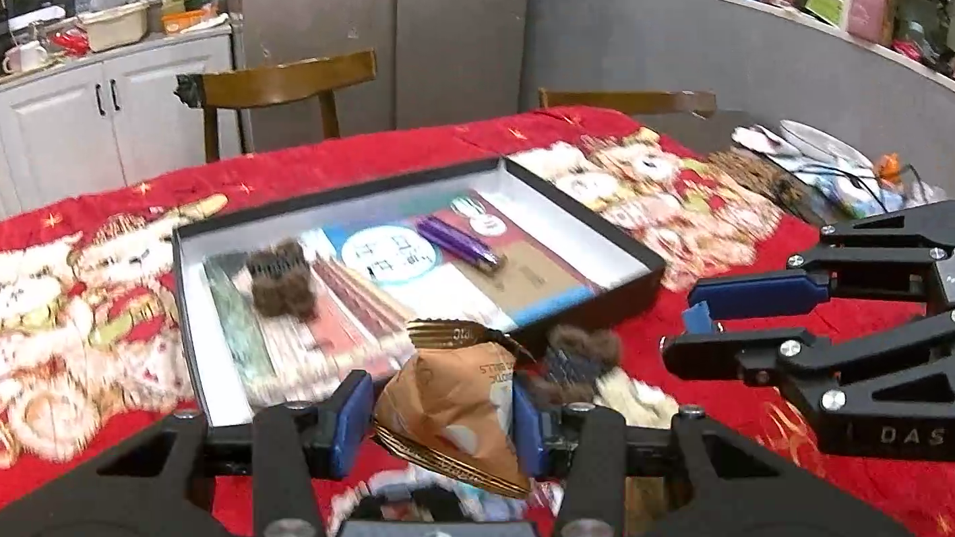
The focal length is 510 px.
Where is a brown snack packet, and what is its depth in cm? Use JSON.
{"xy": [449, 399], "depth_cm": 13.4}
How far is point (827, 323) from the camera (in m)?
0.348
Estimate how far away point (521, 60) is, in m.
1.688
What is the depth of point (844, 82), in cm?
74.8
